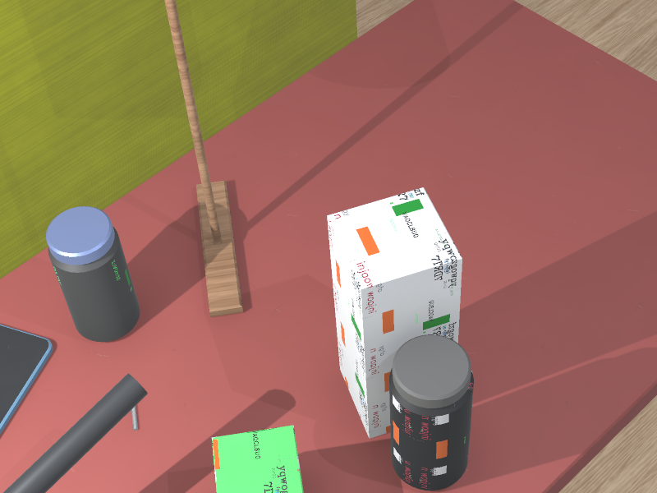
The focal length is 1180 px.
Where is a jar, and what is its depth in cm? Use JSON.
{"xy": [93, 274], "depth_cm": 98.7}
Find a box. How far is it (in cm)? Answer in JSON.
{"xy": [389, 292], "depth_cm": 84.3}
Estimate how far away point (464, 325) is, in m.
1.057
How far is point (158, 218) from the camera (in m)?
1.159
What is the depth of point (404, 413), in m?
0.873
